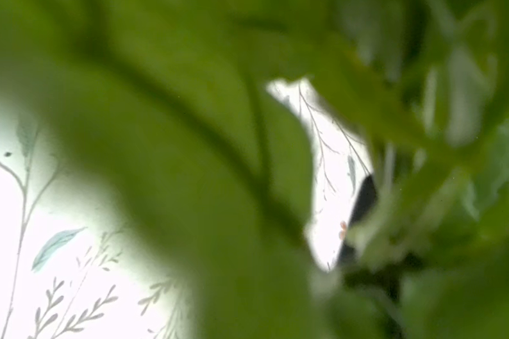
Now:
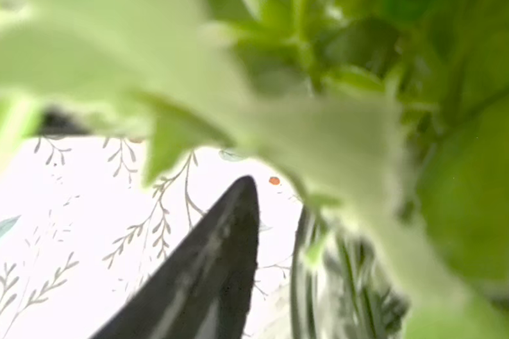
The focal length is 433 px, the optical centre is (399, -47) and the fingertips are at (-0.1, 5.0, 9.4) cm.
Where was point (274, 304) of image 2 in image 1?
out of view
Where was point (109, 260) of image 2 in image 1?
[144, 305]
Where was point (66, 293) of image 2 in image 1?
[99, 328]
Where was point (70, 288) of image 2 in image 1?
[104, 324]
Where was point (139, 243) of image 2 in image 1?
[174, 295]
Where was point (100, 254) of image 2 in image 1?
[138, 296]
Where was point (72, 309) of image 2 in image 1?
out of view
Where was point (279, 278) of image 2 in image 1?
out of view
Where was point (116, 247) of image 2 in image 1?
[152, 293]
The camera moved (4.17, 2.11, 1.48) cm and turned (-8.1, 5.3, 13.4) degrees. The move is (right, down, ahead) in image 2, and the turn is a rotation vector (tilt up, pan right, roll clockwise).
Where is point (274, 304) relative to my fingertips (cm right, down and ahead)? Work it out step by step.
Match in image 1: out of view, so can't triangulate
Estimated depth ≈ 26.3 cm
Right of the camera ≈ -7.6 cm
Down from the camera ≈ 20.1 cm
Offset = (right, down, depth) - fingertips = (-7.6, 20.1, 26.3) - (-0.1, 5.0, 9.4) = (-7.5, 15.1, 16.9) cm
Would closing now pinch that exact spot? no
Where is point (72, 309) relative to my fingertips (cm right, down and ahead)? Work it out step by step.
Match in image 1: out of view, so can't triangulate
Estimated depth ≈ 23.8 cm
Right of the camera ≈ -18.0 cm
Down from the camera ≈ 18.5 cm
Offset = (right, down, depth) - fingertips = (-18.0, 18.5, 23.8) - (-0.1, 5.0, 9.4) = (-17.9, 13.5, 14.4) cm
Would closing now pinch that exact spot? no
